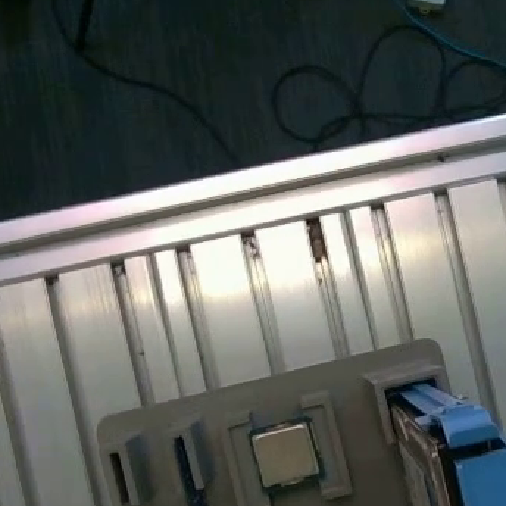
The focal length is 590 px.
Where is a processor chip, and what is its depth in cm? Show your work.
Location: (284, 452)
Opposite edges: (256, 462), (316, 447)
Span in the image = sqrt((316 - 256)^2 + (462 - 447)^2) = 62 px
Actual span ≈ 3.5 cm
Depth = focal length * actual span / span in the image = 590 * 3.5 / 62 = 33.3 cm
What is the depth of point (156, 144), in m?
1.17
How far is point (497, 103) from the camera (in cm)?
120.6
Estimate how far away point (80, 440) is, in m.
0.34
